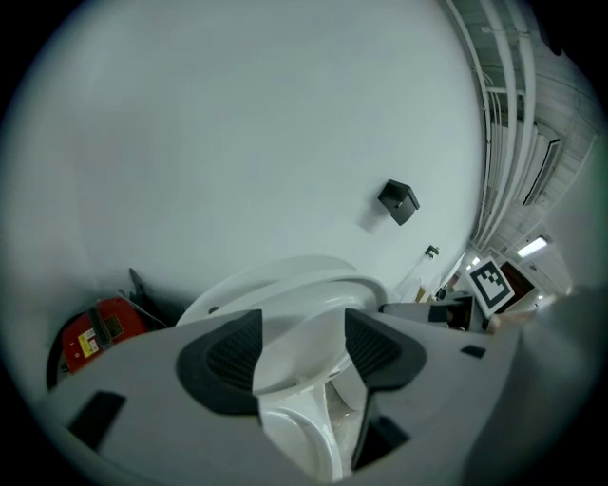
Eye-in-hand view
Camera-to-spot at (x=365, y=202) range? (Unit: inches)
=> 21.4 inches
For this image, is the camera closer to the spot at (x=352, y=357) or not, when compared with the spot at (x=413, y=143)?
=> yes
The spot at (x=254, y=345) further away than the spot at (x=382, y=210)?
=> no
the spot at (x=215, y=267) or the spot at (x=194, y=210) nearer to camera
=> the spot at (x=194, y=210)
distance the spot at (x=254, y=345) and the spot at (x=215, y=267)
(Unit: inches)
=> 18.4 inches
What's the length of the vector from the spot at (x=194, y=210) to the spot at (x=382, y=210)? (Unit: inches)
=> 28.3 inches
